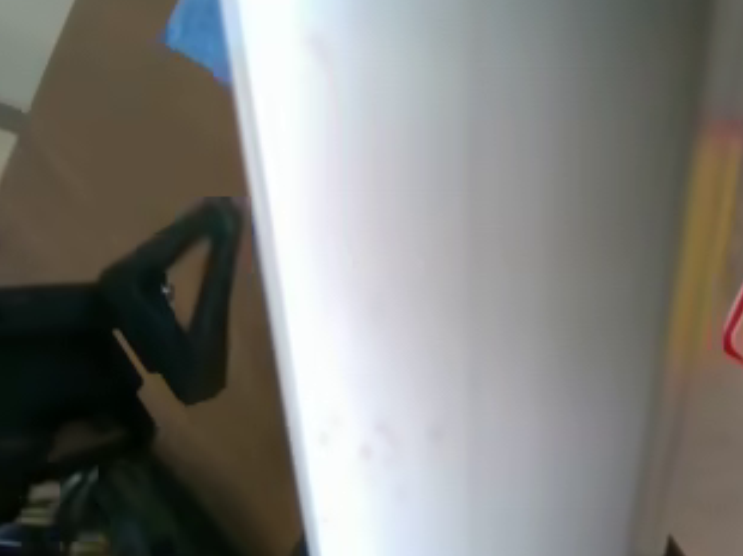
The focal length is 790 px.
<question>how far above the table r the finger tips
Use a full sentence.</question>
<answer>The tool tip's height over the table is 24 centimeters.</answer>
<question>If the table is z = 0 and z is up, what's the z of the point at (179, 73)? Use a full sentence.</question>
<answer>Measured up from the table, the point at (179, 73) is at 0 centimeters.</answer>
